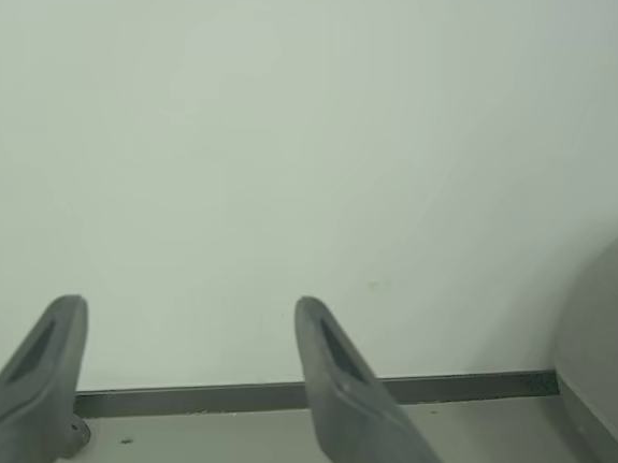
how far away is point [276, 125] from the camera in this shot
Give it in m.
around 0.589 metres
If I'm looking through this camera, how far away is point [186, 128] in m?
around 0.567 metres
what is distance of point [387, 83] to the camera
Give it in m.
around 0.599 metres
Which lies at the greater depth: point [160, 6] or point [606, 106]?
point [606, 106]
